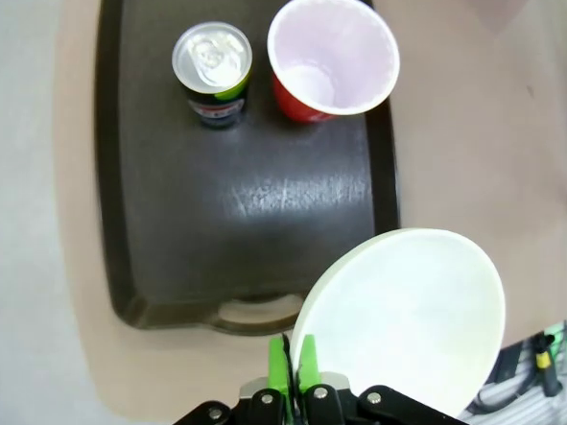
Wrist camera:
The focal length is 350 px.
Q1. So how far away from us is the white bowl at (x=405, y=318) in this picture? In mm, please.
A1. about 150 millimeters

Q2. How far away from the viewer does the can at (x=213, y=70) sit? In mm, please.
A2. about 204 millimeters

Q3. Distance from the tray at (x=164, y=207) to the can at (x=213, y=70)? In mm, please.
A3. about 160 millimeters

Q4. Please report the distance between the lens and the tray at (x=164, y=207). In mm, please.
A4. about 320 millimeters

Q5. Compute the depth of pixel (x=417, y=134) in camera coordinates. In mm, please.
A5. about 361 millimeters

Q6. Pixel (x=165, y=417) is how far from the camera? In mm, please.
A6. about 324 millimeters

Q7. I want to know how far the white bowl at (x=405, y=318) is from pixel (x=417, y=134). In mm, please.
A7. about 267 millimeters

